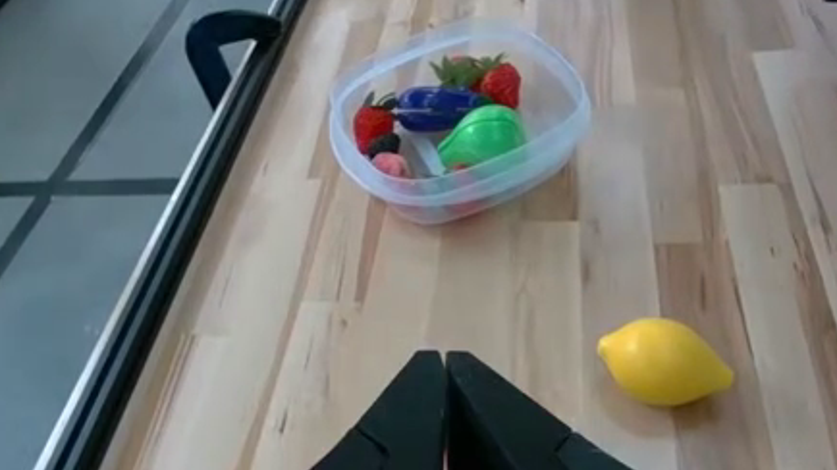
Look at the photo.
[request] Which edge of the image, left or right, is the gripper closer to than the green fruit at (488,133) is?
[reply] left
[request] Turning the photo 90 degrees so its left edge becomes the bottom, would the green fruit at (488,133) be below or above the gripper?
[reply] above
